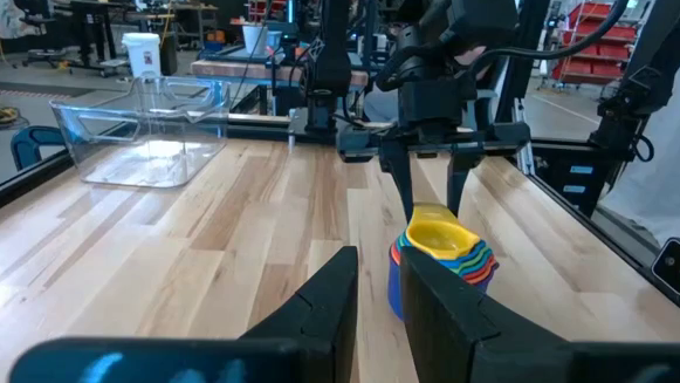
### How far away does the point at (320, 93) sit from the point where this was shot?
Approx. 71.3 cm

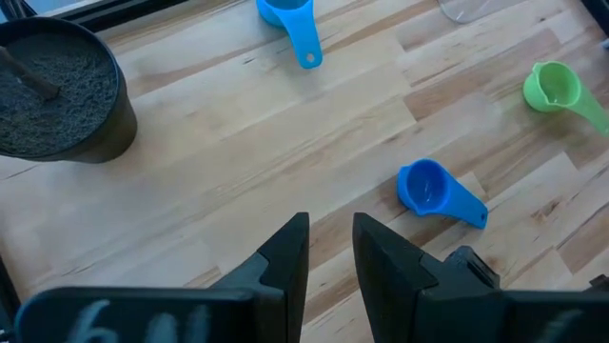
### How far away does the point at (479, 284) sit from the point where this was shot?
Approx. 6.6 cm

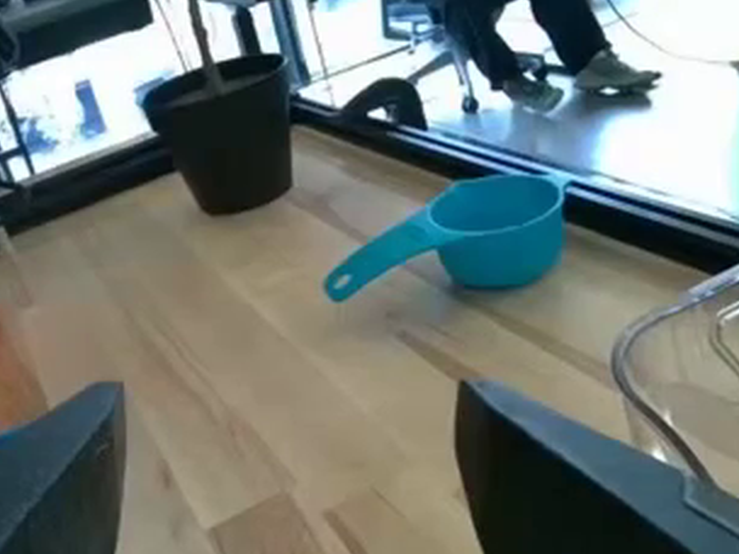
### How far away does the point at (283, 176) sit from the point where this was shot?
Approx. 63.1 cm

